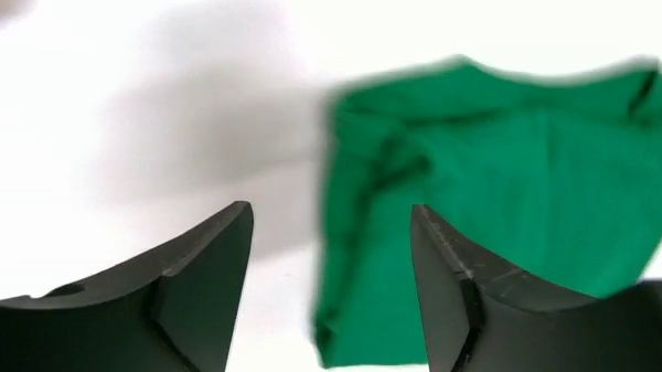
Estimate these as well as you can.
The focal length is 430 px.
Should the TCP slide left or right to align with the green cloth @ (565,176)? Right.
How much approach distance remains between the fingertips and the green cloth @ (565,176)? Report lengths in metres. 0.096 metres.
